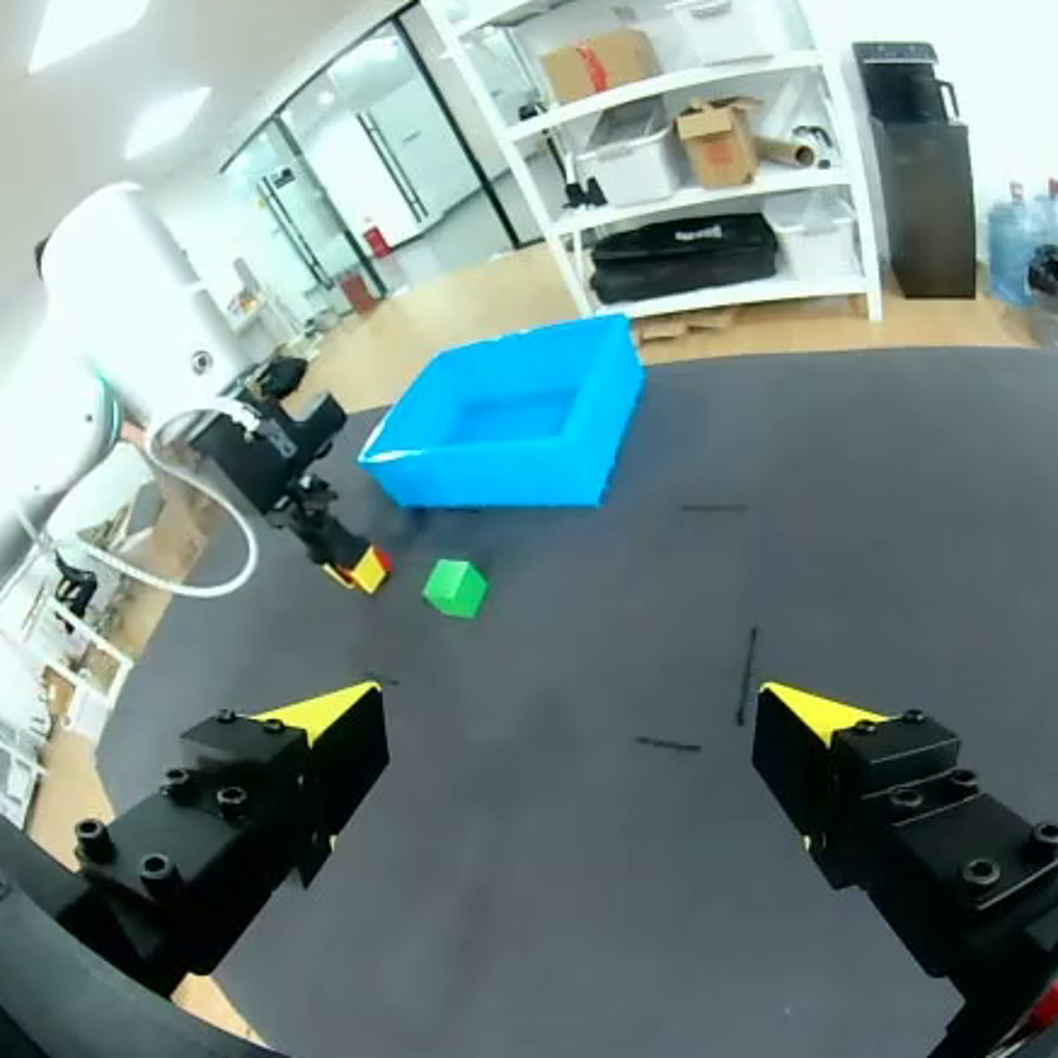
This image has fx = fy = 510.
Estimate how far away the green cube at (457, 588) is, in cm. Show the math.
Physical size ~ 4.5 cm
Edge pixels: (429, 576), (485, 600)
Size in the image = sqrt((485 - 429)**2 + (600 - 576)**2) = 61 px
Distance = focal length * physical size / size in the image = 510 * 4.5 / 61 = 37.6 cm
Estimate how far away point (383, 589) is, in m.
0.422
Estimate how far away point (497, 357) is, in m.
0.494
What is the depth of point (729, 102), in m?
1.191
